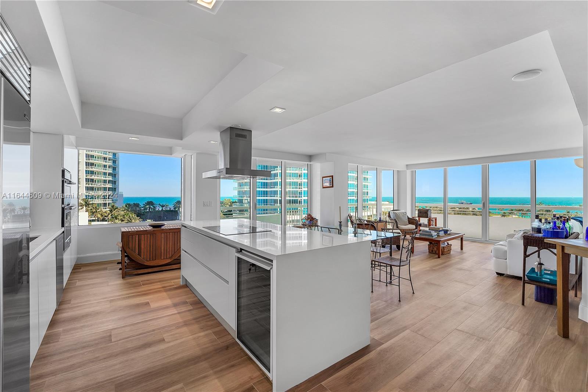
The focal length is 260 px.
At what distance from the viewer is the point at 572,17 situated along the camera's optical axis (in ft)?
3.96

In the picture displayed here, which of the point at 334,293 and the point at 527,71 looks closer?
the point at 334,293

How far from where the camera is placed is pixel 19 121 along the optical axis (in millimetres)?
1169

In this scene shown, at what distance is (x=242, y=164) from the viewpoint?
11.4ft

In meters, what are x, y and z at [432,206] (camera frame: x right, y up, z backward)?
(4.74, -0.37, -8.94)

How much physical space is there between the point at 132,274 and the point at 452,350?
14.8 feet

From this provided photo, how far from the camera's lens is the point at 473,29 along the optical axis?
1.33 metres

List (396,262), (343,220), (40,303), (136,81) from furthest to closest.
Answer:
(343,220) > (396,262) > (136,81) > (40,303)

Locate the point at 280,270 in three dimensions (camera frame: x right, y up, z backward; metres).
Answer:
(-0.09, -0.49, -1.72)

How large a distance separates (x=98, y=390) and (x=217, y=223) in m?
2.18

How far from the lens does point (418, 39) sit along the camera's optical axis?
143 centimetres

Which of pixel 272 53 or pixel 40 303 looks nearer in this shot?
pixel 272 53

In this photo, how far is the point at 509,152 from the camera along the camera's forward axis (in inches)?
259

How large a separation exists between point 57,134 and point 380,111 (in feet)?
14.3

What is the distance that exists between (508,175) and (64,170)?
9.83 meters

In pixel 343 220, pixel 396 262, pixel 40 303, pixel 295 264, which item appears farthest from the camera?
pixel 343 220

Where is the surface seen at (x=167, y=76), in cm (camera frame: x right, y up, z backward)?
(-126, 119, -261)

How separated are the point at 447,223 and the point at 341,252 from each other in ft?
25.6

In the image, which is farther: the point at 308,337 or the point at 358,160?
the point at 358,160

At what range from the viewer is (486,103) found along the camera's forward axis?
3207 mm

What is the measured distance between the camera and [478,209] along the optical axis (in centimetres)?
770

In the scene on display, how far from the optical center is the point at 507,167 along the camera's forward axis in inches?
286

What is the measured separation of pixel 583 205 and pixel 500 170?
17.1 ft
